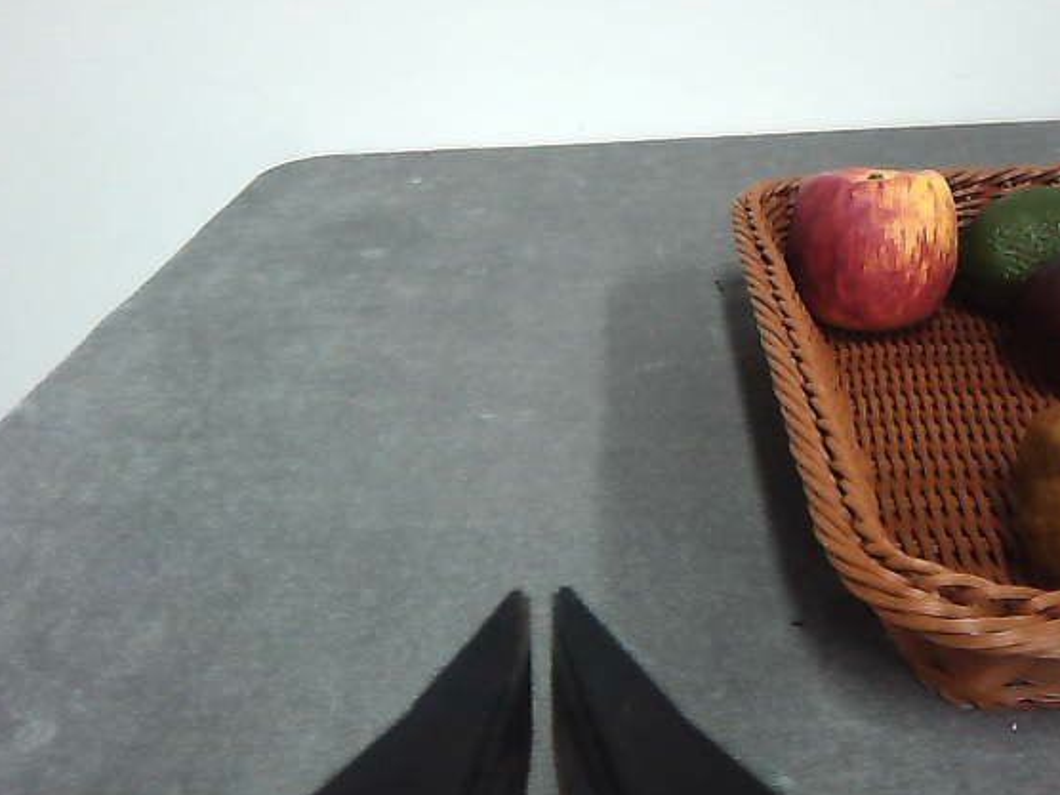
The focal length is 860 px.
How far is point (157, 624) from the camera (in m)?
0.288
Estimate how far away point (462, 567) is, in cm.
30.0
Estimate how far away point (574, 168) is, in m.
0.670
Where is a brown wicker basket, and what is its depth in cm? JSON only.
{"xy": [906, 420], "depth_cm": 33.7}
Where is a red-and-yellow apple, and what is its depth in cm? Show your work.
Pixel: (874, 229)
Edges: (872, 168), (872, 328)
Size in pixels = 328 - 168 = 160 px
True size: about 6.7 cm
Distance = focal length * true size / size in pixels = 860 * 6.7 / 160 = 36.0 cm
